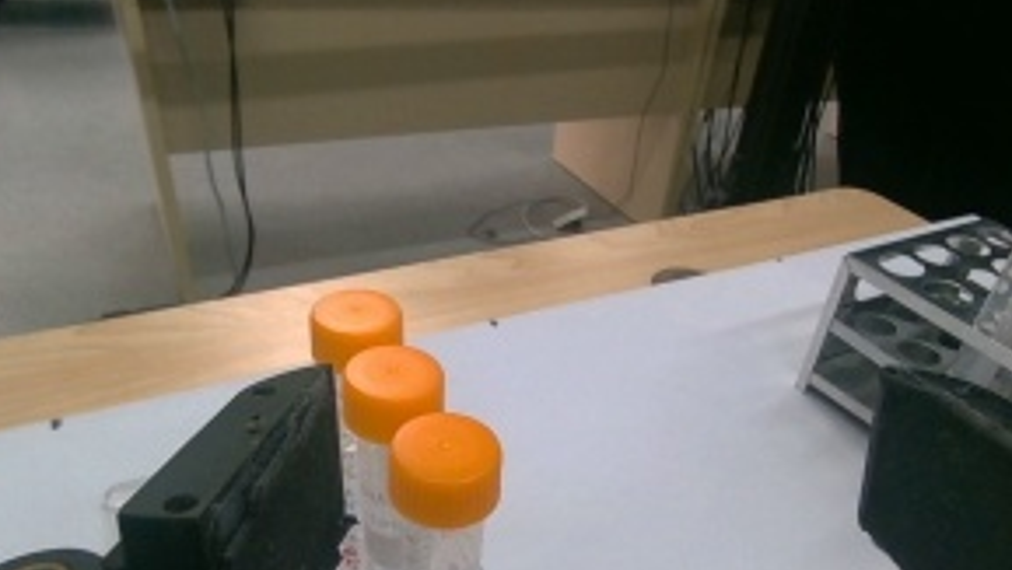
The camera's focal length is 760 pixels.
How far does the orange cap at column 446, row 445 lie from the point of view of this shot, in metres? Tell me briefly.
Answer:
Along the camera's viewing axis, the orange cap at column 446, row 445 is 0.139 m out.
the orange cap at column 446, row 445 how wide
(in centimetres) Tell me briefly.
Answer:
The orange cap at column 446, row 445 measures 1.9 cm across.
